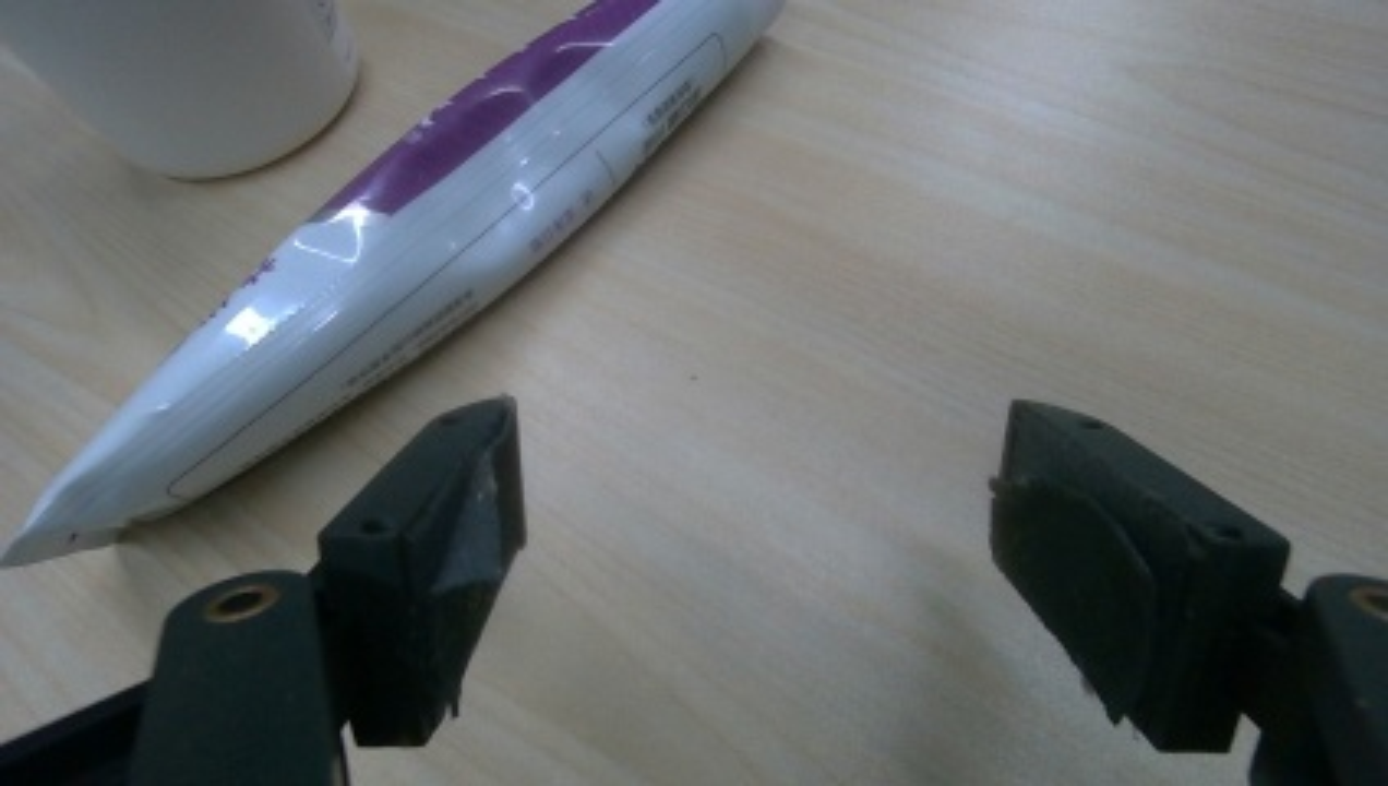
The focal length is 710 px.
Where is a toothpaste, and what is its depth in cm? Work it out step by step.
Location: (459, 207)
Opposite edges: (324, 205), (439, 339)
Span in the image = sqrt((439 - 324)**2 + (339 - 205)**2) = 177 px
Actual span ~ 3.2 cm
Distance from the camera = focal length * actual span / span in the image = 710 * 3.2 / 177 = 12.8 cm
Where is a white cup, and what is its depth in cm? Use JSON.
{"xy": [211, 83], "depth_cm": 16.8}
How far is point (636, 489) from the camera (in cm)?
13.5
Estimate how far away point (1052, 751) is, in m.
0.11
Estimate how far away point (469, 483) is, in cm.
7.7
